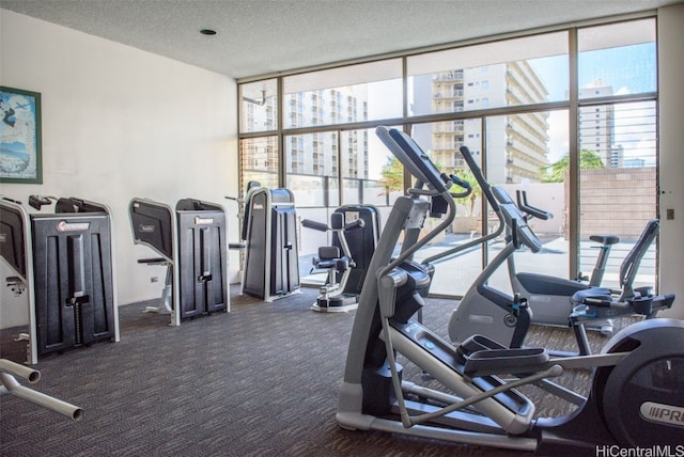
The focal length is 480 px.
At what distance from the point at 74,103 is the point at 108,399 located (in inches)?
141

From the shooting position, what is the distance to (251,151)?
7148 mm

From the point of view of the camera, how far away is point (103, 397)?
2844 mm

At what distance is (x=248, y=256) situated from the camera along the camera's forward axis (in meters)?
6.08

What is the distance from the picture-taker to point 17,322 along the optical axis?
4656 millimetres

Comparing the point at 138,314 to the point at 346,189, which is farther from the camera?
the point at 346,189

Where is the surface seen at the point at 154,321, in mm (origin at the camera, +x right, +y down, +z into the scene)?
(-1854, 924, 4746)

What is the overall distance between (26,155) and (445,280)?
4.69 meters

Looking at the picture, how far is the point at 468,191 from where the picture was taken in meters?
2.45

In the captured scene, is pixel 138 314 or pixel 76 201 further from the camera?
pixel 138 314

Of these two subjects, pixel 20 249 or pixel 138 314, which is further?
pixel 138 314

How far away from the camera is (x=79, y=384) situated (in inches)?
120

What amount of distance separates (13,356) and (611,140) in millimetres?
5725

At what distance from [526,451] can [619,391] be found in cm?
49

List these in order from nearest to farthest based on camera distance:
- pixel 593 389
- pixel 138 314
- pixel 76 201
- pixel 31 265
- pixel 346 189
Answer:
pixel 593 389 < pixel 31 265 < pixel 76 201 < pixel 138 314 < pixel 346 189

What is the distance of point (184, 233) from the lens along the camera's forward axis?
15.5 feet

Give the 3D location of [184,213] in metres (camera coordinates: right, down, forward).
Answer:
(-1.56, -0.15, 4.74)

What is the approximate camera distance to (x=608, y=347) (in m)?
1.95

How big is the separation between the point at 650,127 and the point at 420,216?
3709mm

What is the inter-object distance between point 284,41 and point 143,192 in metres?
2.45

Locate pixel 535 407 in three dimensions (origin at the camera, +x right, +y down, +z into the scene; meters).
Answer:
(1.05, 0.97, 2.60)

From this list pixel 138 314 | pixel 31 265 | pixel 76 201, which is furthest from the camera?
pixel 138 314

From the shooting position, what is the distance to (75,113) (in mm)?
5098
